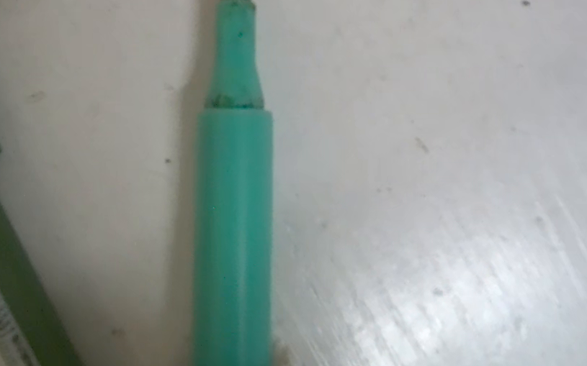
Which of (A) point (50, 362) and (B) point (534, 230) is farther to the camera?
(B) point (534, 230)

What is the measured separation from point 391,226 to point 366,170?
12mm

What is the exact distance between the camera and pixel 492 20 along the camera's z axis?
10.2 cm

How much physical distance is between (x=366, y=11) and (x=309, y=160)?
0.031 metres

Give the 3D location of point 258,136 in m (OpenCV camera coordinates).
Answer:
(-0.007, -0.009, 0.091)

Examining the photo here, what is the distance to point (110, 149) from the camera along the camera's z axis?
3.65 inches

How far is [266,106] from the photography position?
0.317 feet

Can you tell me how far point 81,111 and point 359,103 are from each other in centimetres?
5.6

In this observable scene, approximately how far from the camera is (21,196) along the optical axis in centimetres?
9.1

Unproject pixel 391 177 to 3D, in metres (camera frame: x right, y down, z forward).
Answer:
(0.019, -0.002, 0.102)

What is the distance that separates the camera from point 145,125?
93 mm

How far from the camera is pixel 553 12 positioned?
0.341 feet

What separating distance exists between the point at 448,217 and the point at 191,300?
2.14 inches

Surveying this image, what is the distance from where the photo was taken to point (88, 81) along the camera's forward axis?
91 millimetres

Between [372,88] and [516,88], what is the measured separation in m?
0.030

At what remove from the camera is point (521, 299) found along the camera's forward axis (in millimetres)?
108

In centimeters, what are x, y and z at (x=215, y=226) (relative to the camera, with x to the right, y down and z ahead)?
(-1.5, 0.7, 9.1)

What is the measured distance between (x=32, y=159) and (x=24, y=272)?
2.1 centimetres

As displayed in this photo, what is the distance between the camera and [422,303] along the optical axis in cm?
10.5
